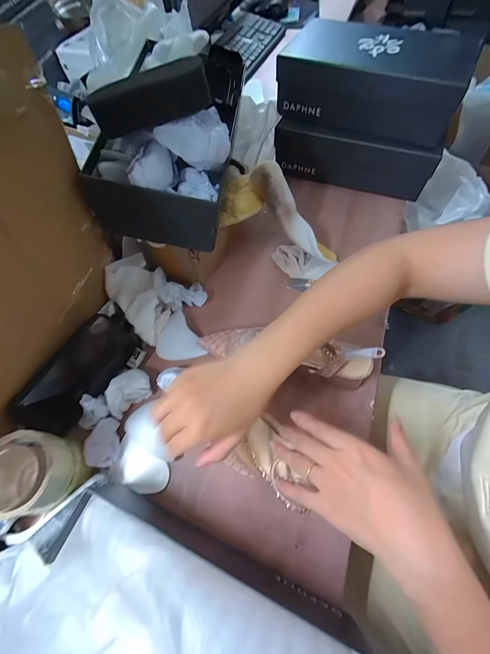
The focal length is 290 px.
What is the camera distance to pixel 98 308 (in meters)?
0.44

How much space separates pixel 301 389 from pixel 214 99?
41.4 cm

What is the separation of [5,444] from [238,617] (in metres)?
0.29

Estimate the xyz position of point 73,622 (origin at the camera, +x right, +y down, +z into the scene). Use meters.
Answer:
(-0.131, 0.224, 0.224)

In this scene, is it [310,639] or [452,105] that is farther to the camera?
[452,105]

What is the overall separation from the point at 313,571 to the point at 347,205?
0.61 meters

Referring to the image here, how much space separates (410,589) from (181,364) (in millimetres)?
343

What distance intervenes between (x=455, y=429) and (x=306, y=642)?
31.7 cm

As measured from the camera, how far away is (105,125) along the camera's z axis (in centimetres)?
31.9

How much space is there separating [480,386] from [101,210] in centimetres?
130.2

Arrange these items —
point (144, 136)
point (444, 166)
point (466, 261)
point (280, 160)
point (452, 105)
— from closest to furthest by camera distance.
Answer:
point (466, 261)
point (144, 136)
point (452, 105)
point (280, 160)
point (444, 166)

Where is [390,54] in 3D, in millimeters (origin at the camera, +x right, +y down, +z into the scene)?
(234, -439, 465)

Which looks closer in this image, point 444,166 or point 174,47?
point 174,47

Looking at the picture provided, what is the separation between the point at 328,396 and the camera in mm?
420

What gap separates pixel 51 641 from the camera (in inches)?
8.44

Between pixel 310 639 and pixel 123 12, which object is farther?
pixel 123 12

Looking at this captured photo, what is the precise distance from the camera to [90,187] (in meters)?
0.34

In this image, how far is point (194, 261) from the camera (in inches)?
17.96

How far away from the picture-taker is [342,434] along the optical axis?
27.2cm

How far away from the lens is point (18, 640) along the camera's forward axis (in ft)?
0.67

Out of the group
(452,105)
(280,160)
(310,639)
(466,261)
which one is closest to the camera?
(310,639)

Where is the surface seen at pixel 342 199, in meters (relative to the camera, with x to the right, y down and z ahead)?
(0.204, -0.268, 0.609)

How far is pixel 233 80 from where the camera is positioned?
1.469 ft
